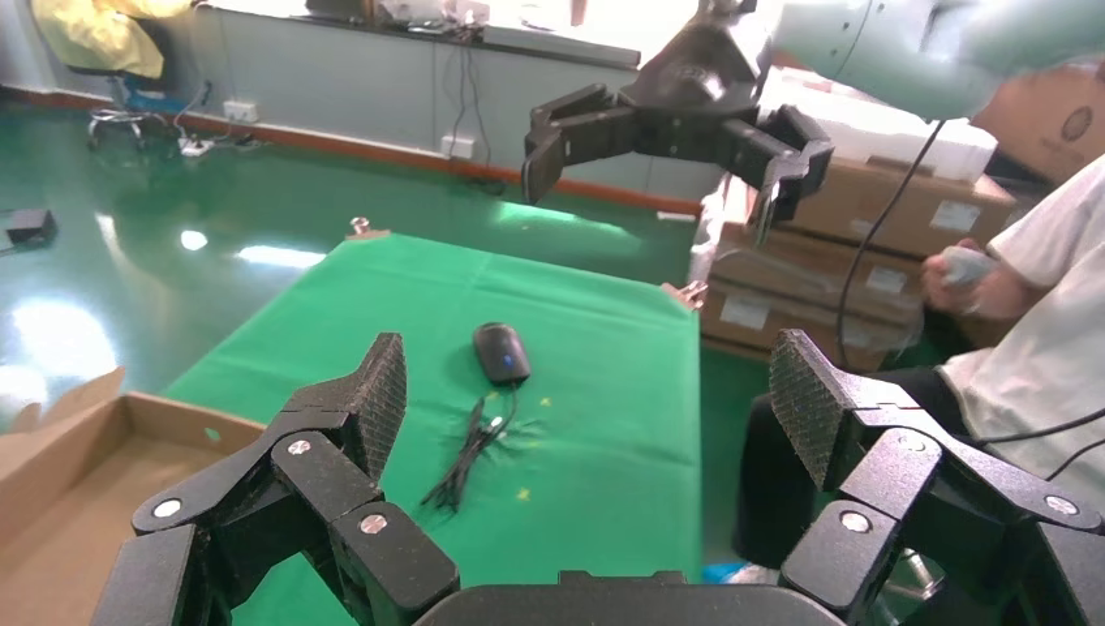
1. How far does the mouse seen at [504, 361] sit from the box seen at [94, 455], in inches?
15.8 in or so.
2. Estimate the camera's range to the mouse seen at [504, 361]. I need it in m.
Roughly 0.680 m.
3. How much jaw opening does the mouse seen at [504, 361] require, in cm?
I'd say 5.7 cm.
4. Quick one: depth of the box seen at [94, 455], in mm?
The box seen at [94, 455] sits about 504 mm away.
